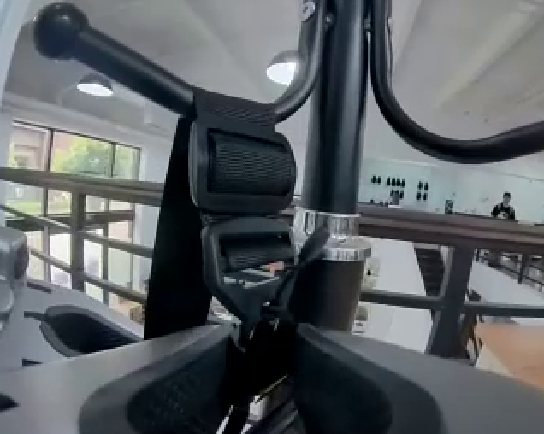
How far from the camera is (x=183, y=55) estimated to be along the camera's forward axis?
393.0 centimetres

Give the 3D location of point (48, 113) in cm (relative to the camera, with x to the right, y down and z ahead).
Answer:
(-360.3, -163.1, 318.6)

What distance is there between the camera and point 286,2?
260.2 cm

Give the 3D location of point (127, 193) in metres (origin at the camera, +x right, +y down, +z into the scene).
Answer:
(-0.483, -0.074, 0.792)

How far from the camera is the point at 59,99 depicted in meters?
3.148

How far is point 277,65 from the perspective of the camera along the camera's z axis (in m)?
2.064

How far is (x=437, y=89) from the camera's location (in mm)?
4395

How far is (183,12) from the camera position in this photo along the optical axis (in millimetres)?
2784

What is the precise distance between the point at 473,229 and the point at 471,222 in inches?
0.73

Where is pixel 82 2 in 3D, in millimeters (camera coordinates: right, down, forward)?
(-2420, -2717, 2216)

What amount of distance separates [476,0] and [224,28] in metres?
3.359

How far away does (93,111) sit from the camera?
3.761 meters

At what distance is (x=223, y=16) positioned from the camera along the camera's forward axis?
9.592ft

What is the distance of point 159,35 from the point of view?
327.4 centimetres

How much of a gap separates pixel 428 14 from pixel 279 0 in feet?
6.504
